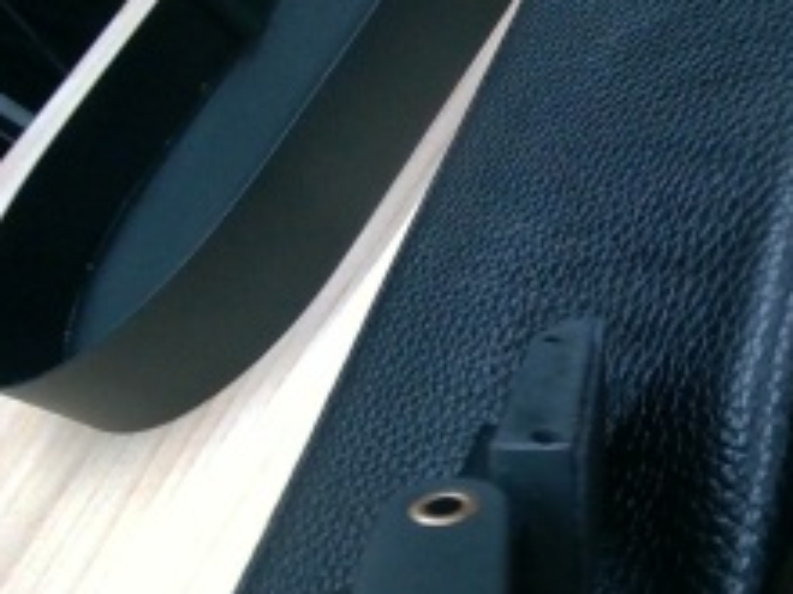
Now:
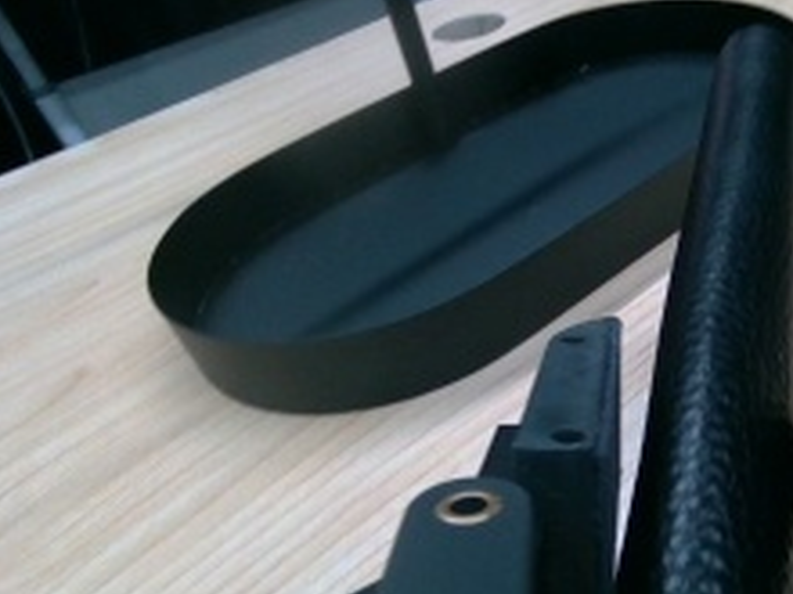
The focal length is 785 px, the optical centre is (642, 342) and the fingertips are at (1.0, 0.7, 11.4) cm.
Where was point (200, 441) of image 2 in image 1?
[80, 490]
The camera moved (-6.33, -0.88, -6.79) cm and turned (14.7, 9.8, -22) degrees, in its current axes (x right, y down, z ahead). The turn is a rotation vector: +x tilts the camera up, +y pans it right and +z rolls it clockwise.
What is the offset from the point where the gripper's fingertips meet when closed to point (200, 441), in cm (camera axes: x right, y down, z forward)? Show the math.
Match in image 1: (80, 490)
Lens distortion: small
Without the rotation = (80, 490) rotated by (-14.7, -9.8, 22) degrees = (-252, 441)
Shift in x = -252 - 200 = -452 px
Pixels from centre = -252 - 642 = -894 px
Depth = (focal length × move right - pixels from centre × move ahead) / shift = (785 × (-6.33) - (-894) × (-6.79)) / (-452) = (-4969.05 - 6070.26) / (-452) = -11039.31 / (-452) = 24.4 cm
Right of the camera = (x - centre x) × depth / focal length = (200 - 642) × 24.4 / 785 = -13.7 cm
Down from the camera = (y - centre y) × depth / focal length = (441 - 342) × 24.4 / 785 = 3.1 cm
From the fingertips = (right, down, depth) - fingertips = (-13.7, 3.1, 24.4) - (1.0, 0.7, 11.4) = (-14.7, 2.4, 13.0) cm
If I closed now, would that point be between the fingertips? no
